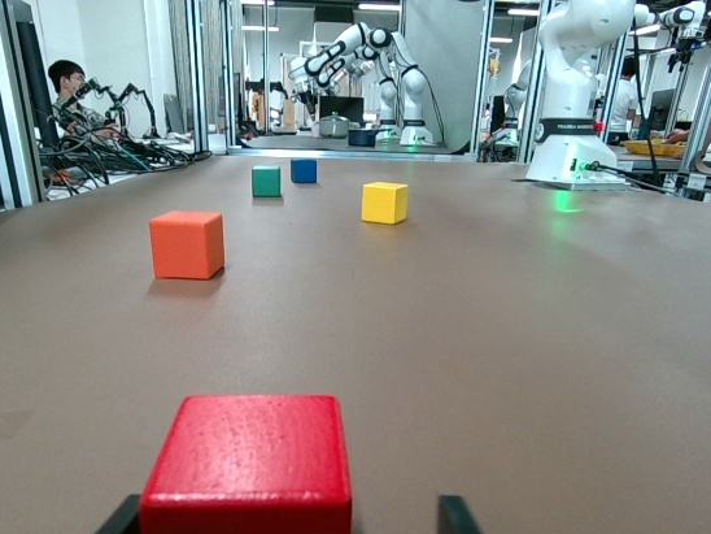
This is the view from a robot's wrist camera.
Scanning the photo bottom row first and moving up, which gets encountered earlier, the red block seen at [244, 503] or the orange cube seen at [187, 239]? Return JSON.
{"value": "the red block"}
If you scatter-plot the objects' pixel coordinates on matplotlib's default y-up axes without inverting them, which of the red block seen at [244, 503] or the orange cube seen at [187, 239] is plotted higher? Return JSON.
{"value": "the red block"}
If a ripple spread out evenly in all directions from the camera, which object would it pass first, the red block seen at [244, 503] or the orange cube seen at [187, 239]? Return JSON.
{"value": "the red block"}
